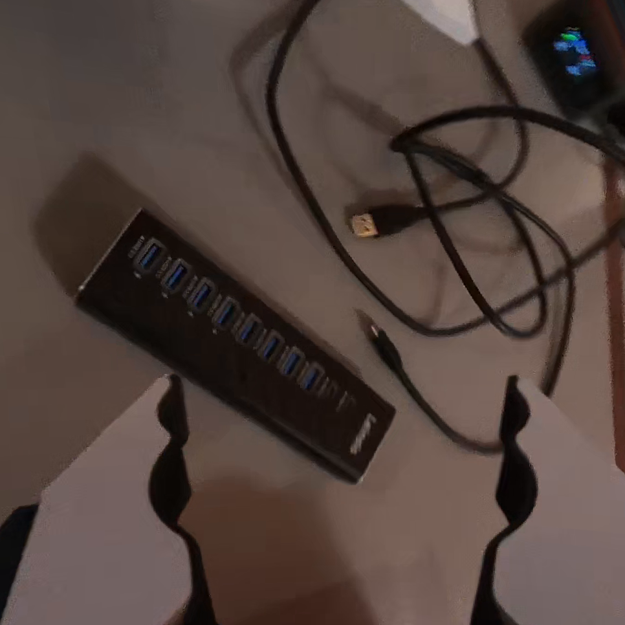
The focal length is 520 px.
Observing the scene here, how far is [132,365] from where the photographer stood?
0.256 m

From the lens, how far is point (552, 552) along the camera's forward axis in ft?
0.233

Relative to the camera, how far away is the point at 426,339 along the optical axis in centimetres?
33.9

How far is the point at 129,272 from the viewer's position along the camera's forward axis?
0.240 m

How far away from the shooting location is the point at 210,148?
0.962ft

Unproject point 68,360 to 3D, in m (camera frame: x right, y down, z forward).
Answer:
(-0.110, 0.026, 0.245)

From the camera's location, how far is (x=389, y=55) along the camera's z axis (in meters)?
0.355

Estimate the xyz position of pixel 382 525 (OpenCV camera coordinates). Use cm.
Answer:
(4.4, 13.6, 30.3)

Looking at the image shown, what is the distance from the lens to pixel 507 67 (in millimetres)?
403

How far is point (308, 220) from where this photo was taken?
0.313 m

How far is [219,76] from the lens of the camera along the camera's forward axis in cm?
30.2

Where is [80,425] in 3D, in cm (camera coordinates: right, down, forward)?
(-10.6, 5.6, 24.2)
